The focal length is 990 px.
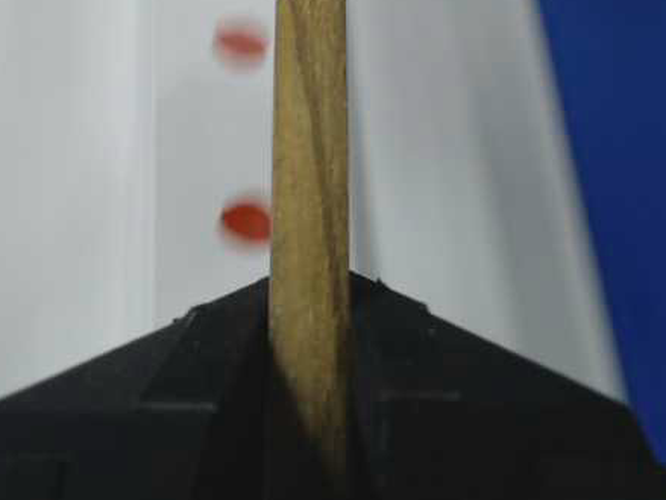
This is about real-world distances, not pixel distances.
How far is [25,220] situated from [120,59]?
60 millimetres

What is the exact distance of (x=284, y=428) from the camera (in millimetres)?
119

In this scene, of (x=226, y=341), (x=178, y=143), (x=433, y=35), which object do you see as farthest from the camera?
(x=433, y=35)

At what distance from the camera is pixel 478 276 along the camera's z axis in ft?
0.981

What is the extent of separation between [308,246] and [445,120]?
0.205 meters

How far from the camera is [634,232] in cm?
32.6

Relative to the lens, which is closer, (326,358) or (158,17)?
(326,358)

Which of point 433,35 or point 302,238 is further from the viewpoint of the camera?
point 433,35

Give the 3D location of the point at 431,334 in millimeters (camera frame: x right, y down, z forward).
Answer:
(11, 9, 109)

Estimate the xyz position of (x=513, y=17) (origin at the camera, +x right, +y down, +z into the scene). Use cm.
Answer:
(6.4, -8.2, 34.8)

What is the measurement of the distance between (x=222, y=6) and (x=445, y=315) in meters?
0.115

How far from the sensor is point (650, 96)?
35.3 centimetres

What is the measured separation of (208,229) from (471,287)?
0.082 metres

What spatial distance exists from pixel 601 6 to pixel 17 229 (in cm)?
22.6

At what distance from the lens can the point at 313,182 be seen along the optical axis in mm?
126

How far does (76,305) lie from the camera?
0.867 feet

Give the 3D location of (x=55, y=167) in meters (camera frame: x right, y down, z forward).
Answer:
(-0.079, -0.024, 0.279)

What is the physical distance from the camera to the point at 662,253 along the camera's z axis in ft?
1.064

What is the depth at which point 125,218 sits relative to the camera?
0.907ft

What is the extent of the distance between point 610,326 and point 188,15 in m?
0.161

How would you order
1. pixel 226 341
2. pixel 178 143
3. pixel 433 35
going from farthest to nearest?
pixel 433 35 → pixel 178 143 → pixel 226 341

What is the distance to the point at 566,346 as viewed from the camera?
0.974 ft

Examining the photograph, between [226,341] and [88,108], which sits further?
[88,108]
